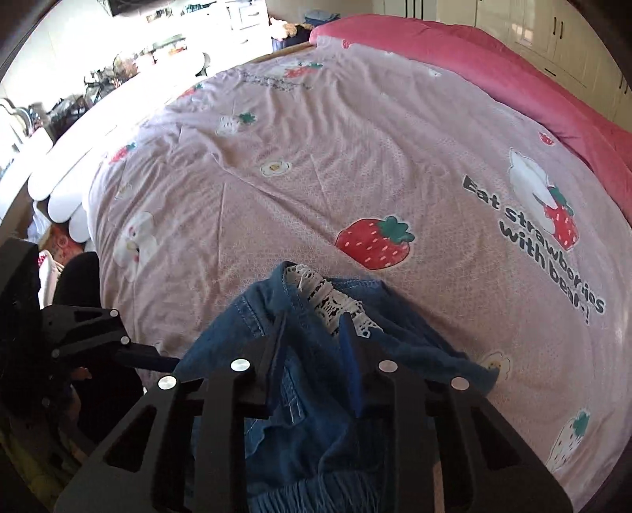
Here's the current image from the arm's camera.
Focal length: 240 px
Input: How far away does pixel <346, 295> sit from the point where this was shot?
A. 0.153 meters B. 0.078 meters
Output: A
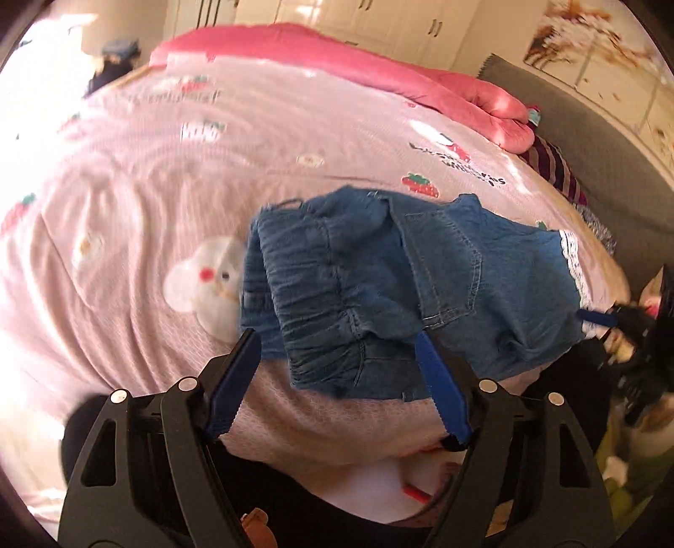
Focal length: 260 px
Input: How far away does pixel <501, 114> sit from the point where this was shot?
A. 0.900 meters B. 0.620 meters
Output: A
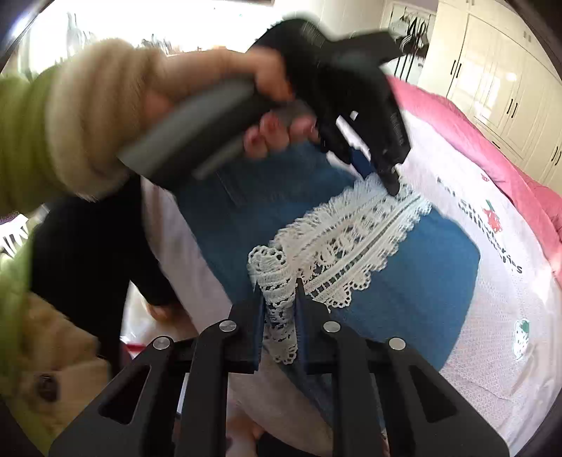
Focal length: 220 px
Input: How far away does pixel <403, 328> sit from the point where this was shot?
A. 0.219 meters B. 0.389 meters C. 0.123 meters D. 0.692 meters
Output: C
